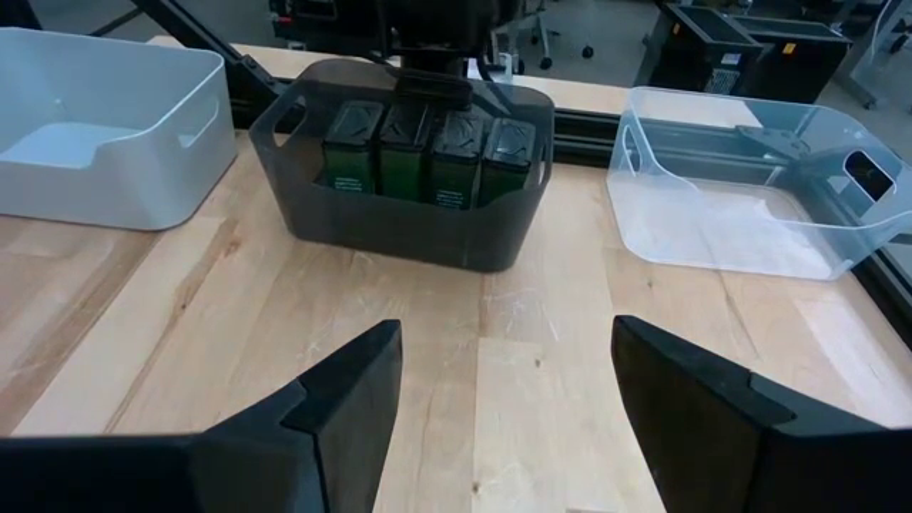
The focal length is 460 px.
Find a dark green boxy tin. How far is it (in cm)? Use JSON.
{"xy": [346, 141], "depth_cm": 28.3}
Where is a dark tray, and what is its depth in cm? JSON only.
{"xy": [470, 240], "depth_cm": 30.8}
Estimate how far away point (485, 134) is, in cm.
30.6
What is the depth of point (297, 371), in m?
0.27
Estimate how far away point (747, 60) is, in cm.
173.4
